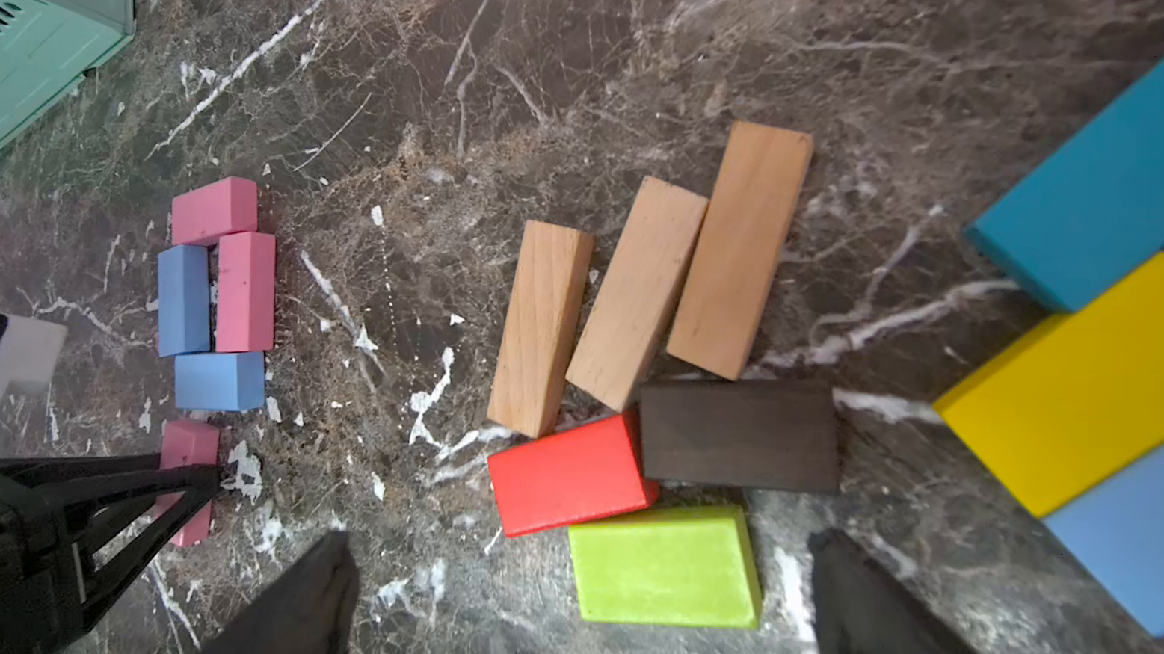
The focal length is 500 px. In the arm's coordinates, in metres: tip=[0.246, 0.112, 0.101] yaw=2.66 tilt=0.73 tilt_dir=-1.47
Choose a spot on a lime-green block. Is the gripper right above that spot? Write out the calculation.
Lime-green block: at (662, 563)
Going straight down, the gripper lands at: (689, 470)
Gap right in the picture ~ -0.010 m
Gap up in the picture ~ -0.029 m
Picture right, in the arm's axes = (cos(yaw), sin(yaw)) = (cos(2.66), sin(2.66)) = (-0.886, 0.463)
Picture up, in the arm's axes = (-sin(yaw), cos(yaw)) = (-0.463, -0.886)
Move = gap right * picture right + gap up * picture up = -0.010 * (-0.886, 0.463) + (-0.029) * (-0.463, -0.886) = (0.022, 0.021) m
New position = tip + move = (0.246, 0.112) + (0.022, 0.021) = (0.268, 0.133) m
Distance to move = sqrt(0.022**2 + 0.021**2) = 0.030 m
Lined up (within 0.02 m)? 0.030 >= 0.02, so no
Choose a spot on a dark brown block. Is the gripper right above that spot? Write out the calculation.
Dark brown block: at (722, 433)
Going straight down, the gripper lands at: (689, 470)
Gap right in the picture ~ 0.011 m
Gap up in the picture ~ 0.011 m
Picture right, in the arm's axes = (cos(yaw), sin(yaw)) = (cos(2.66), sin(2.66)) = (-0.886, 0.463)
Picture up, in the arm's axes = (-sin(yaw), cos(yaw)) = (-0.463, -0.886)
Move = gap right * picture right + gap up * picture up = 0.011 * (-0.886, 0.463) + 0.011 * (-0.463, -0.886) = (-0.015, -0.005) m
New position = tip + move = (0.246, 0.112) + (-0.015, -0.005) = (0.231, 0.107) m
Distance to move = sqrt((-0.015)**2 + (-0.005)**2) = 0.016 m
Lined up (within 0.02 m)? 0.016 < 0.02, so yes
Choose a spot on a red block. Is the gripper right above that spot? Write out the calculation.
Red block: at (563, 480)
Going straight down, the gripper lands at: (689, 470)
Gap right in the picture ~ -0.046 m
Gap up in the picture ~ -0.008 m
Picture right, in the arm's axes = (cos(yaw), sin(yaw)) = (cos(2.66), sin(2.66)) = (-0.886, 0.463)
Picture up, in the arm's axes = (-sin(yaw), cos(yaw)) = (-0.463, -0.886)
Move = gap right * picture right + gap up * picture up = -0.046 * (-0.886, 0.463) + (-0.008) * (-0.463, -0.886) = (0.044, -0.014) m
New position = tip + move = (0.246, 0.112) + (0.044, -0.014) = (0.290, 0.098) m
Distance to move = sqrt(0.044**2 + (-0.014)**2) = 0.046 m
Lined up (within 0.02 m)? 0.046 >= 0.02, so no
